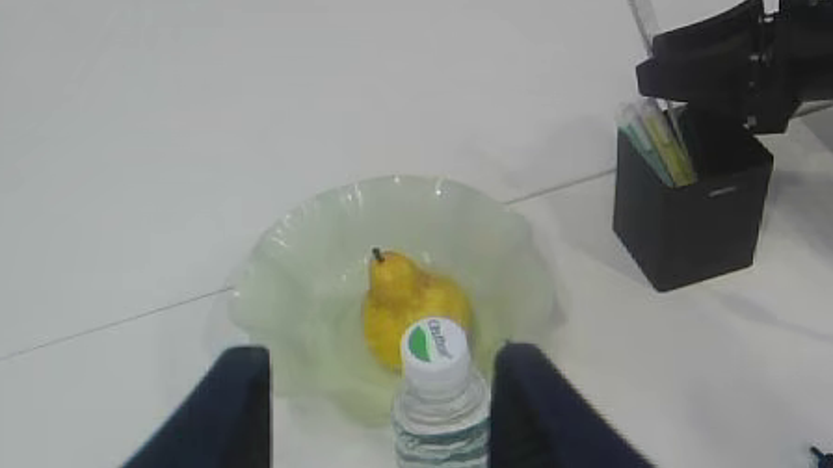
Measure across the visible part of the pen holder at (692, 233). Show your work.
True size ≈ 9.7 cm
Edges: (616, 196), (763, 204)
Size in the image = √((763 − 616)² + (204 − 196)²) = 147 px
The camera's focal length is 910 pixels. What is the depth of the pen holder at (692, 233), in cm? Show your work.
Depth = focal length × true size ÷ size in the image = 910 × 9.7 ÷ 147 = 60.0 cm
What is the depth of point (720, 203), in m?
0.598
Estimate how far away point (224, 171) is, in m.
0.823
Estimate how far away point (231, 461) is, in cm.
9.1
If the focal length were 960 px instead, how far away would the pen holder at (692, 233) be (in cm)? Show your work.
Depth = focal length × true size ÷ size in the image = 960 × 9.7 ÷ 147 = 63.3 cm
